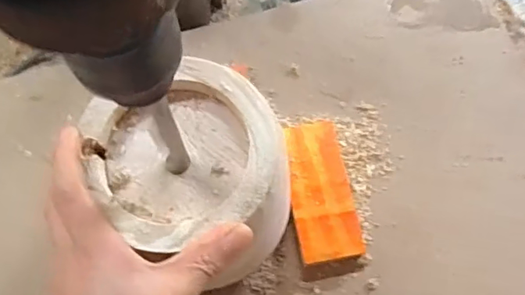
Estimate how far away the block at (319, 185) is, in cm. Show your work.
Opposite edges: (307, 123), (336, 267)
Actual span ≈ 11.7 cm
Span in the image = √((336 - 307)² + (267 - 123)²) = 147 px
Focal length ≈ 540 px
Depth = focal length × actual span / span in the image = 540 × 11.7 / 147 = 43.0 cm
